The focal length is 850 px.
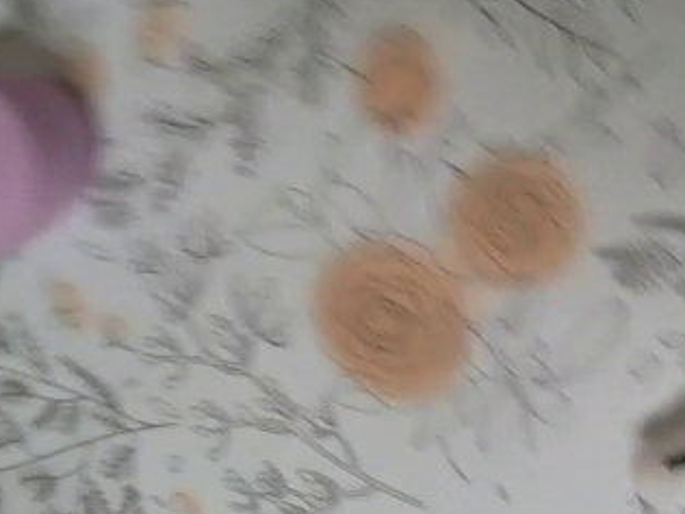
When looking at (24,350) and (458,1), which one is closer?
(458,1)

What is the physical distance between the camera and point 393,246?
19.1 centimetres

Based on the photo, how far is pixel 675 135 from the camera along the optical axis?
0.15 metres

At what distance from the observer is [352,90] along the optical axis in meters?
0.19

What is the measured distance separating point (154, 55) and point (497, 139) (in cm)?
9.2

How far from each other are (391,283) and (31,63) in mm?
120

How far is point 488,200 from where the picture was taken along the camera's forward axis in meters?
0.17

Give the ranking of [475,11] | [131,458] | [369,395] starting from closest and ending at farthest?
[475,11] → [369,395] → [131,458]

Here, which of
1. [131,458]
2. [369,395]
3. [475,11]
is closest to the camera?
[475,11]

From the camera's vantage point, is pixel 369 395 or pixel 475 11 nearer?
pixel 475 11

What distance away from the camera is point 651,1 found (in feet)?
0.48

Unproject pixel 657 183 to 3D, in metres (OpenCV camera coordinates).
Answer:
(0.060, -0.014, 0.155)

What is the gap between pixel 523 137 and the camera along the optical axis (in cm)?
16.7

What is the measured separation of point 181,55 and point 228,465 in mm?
110

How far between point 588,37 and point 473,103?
2.7 centimetres

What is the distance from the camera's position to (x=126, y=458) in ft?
0.85

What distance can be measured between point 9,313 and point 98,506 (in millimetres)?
65

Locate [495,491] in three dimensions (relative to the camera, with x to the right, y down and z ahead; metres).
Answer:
(0.035, 0.054, 0.193)

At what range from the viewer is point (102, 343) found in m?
0.25

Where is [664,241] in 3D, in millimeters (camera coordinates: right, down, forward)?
(62, -3, 157)

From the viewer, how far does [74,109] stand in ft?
0.74

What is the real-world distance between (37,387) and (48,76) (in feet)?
0.32

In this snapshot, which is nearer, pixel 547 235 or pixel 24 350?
pixel 547 235
